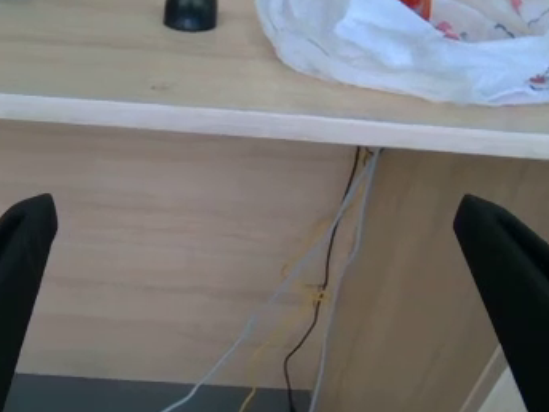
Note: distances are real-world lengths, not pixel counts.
* **line length the spot at column 543, row 288 to the spot at column 332, row 155:** 795 millimetres
* **greater camera distance (the spot at column 439, row 160, the spot at column 275, row 267):** the spot at column 275, row 267
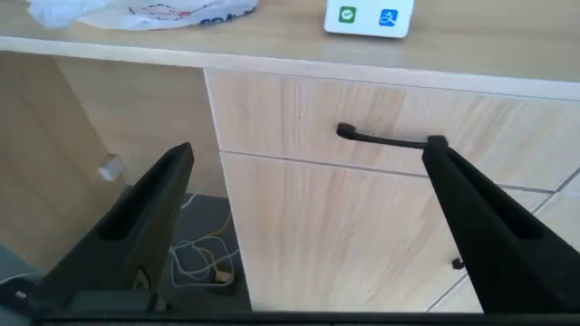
* **line length the spot at column 441, row 270 to the spot at column 199, row 196:** 975 millimetres
* **greater camera distance (the spot at column 31, row 44, the spot at column 441, row 270):** the spot at column 441, row 270
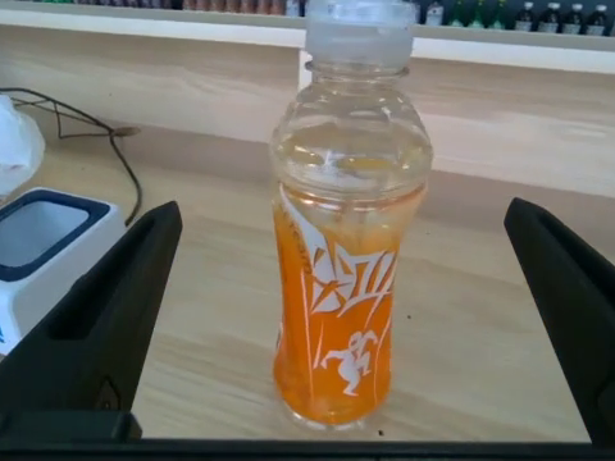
* **line length the spot at column 383, row 291 to the spot at column 338, row 410:** 79 millimetres
* **greater camera distance (the spot at column 197, row 165, the spot at column 41, row 247):** the spot at column 197, row 165
